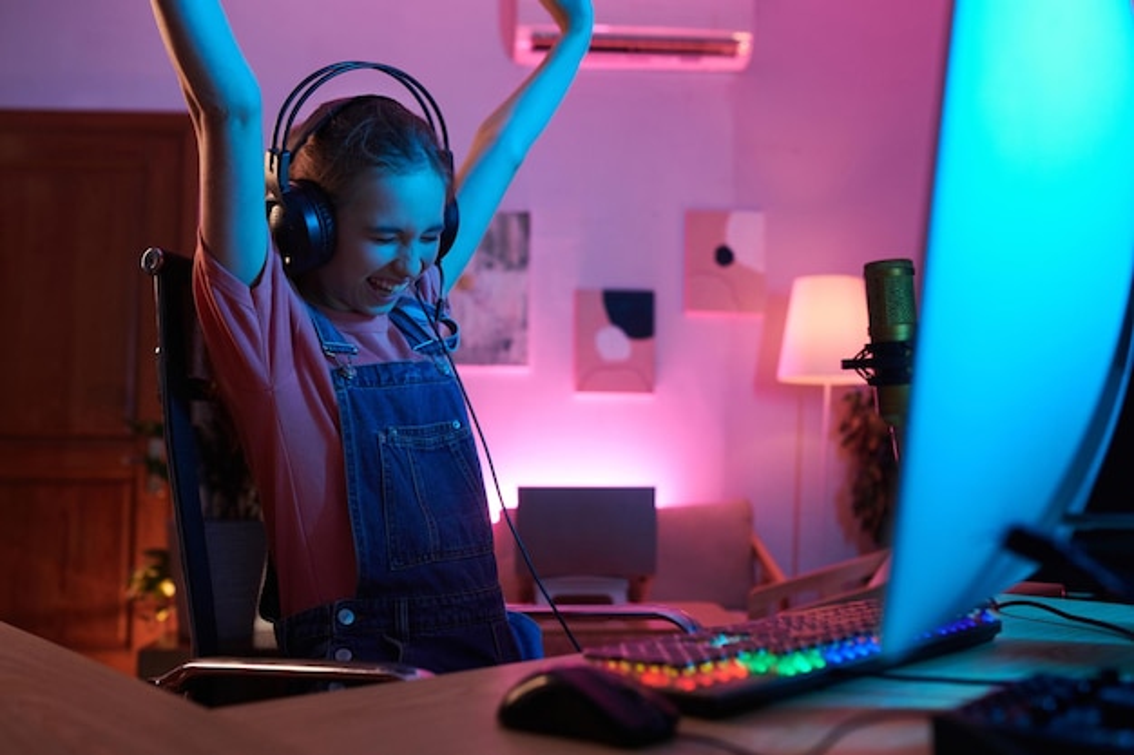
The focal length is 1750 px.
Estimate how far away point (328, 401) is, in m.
1.755
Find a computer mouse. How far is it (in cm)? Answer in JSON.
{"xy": [589, 707], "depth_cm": 115.0}
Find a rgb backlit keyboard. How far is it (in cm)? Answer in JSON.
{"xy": [776, 654], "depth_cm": 126.8}
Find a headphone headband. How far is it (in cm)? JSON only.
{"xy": [312, 201], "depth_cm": 177.7}
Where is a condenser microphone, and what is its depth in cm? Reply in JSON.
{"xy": [888, 339], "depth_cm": 159.0}
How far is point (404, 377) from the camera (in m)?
1.805
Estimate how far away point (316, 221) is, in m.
1.772
